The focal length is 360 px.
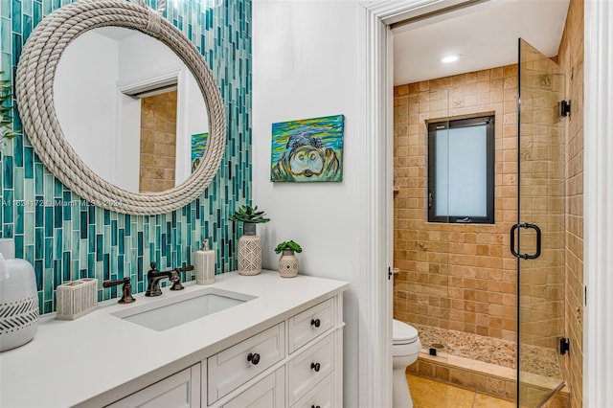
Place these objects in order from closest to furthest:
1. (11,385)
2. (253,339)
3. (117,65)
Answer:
1. (11,385)
2. (253,339)
3. (117,65)

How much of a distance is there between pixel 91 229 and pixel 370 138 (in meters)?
1.18

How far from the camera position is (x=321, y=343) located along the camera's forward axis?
1.43 m

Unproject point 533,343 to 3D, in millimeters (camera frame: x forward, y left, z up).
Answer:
(2072, -1320, -812)

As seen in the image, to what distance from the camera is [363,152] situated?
1648 millimetres

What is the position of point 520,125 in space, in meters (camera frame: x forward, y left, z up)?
(1.91, -1.15, 0.42)

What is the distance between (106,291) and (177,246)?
1.10 ft

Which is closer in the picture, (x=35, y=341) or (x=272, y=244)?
(x=35, y=341)

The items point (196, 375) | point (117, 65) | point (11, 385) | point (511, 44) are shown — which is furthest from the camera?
point (511, 44)

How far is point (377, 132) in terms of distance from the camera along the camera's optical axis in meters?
1.63

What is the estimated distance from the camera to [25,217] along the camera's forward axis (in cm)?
109

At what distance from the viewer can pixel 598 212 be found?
1176 mm

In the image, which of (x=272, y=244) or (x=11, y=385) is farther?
(x=272, y=244)

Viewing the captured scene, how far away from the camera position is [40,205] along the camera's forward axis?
3.67 feet

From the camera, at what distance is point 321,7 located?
1771 mm

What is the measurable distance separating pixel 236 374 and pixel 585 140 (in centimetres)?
142

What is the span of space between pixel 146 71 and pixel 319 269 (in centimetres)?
117

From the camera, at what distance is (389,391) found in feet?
5.60

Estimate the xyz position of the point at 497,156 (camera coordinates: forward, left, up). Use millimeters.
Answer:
(3084, -1658, 411)

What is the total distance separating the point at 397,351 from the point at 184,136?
172 cm

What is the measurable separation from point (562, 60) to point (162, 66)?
8.66 ft

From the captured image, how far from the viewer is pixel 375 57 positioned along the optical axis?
1628 mm
